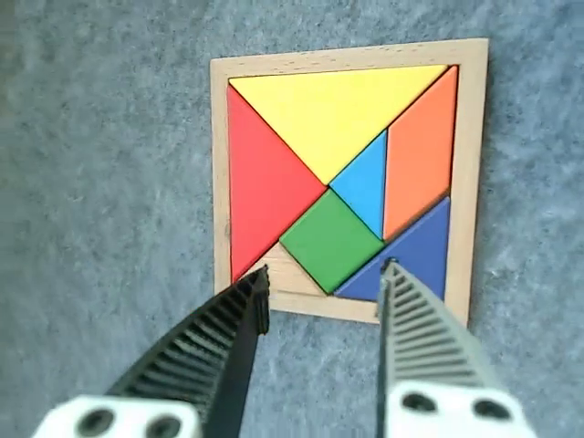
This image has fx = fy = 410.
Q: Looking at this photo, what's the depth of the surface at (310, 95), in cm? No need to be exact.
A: 18 centimeters
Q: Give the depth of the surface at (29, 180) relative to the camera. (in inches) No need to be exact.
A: 10 inches
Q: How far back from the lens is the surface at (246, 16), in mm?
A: 199 millimeters
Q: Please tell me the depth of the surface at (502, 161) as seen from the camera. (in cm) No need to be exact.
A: 17 centimeters
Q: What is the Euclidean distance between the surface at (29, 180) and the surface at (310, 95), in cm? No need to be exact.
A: 20 centimeters
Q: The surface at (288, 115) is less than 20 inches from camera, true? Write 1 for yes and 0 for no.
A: 1
